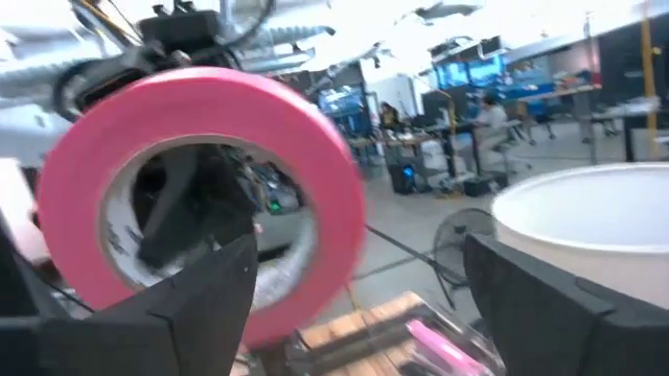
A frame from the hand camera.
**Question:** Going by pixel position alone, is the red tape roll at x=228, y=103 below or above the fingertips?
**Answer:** Above.

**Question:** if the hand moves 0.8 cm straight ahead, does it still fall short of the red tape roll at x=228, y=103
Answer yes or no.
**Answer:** Yes.

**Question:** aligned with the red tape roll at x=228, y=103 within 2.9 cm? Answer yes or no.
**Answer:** No.

